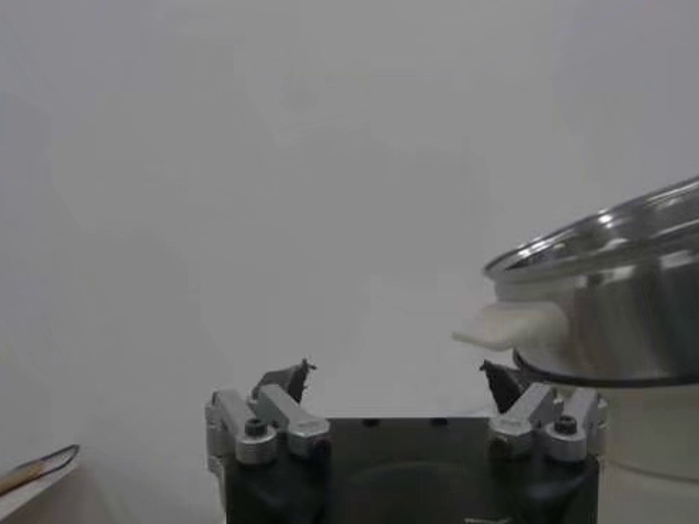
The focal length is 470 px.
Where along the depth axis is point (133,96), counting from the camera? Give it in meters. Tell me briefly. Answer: The range from the camera to point (133,96) is 0.66 meters.
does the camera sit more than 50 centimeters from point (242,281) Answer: Yes
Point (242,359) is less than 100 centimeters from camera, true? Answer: Yes
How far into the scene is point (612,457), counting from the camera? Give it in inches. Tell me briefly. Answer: From the viewpoint of this photo, point (612,457) is 10 inches away.
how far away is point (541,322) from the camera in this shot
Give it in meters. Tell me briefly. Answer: The camera sees point (541,322) at a depth of 0.25 meters.
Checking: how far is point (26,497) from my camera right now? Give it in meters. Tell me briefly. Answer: Point (26,497) appears at a camera distance of 0.58 meters.
